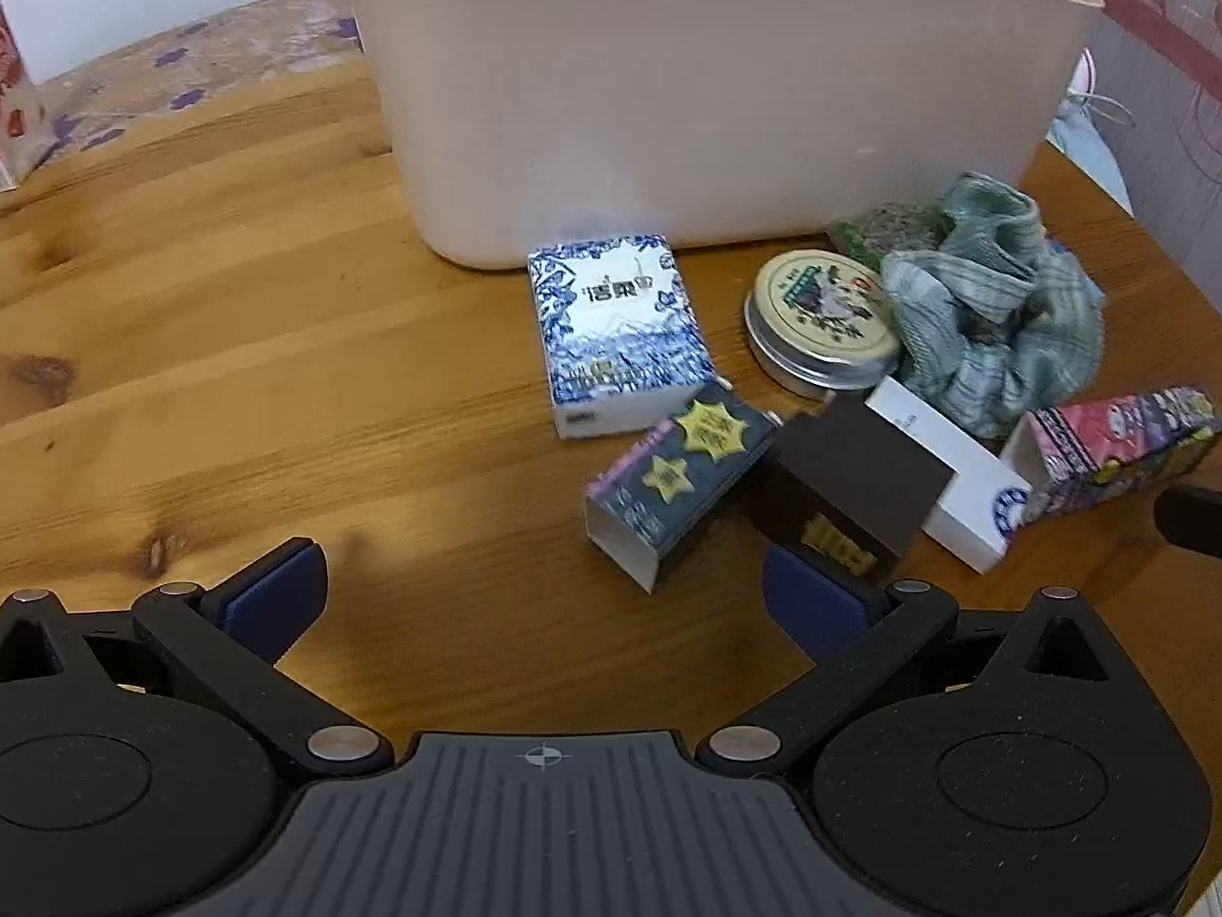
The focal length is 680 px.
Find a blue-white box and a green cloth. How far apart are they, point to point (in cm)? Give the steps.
Blue-white box: pixel (613, 334), depth ≈ 19.6 cm
Green cloth: pixel (996, 303), depth ≈ 16.8 cm
Difference across the image ≈ 11.4 cm
Depth difference = 19.6 - 16.8 = 2.8 cm
Total distance = √(difference across the image² + depth difference²) = √(11.4² + 2.8²) = 11.7 cm
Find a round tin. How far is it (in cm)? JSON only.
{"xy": [823, 325], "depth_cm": 19.8}
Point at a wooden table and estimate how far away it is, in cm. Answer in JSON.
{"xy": [183, 334], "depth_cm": 23.6}
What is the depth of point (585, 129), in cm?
19.0
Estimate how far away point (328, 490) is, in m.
0.193
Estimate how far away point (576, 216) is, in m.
0.220
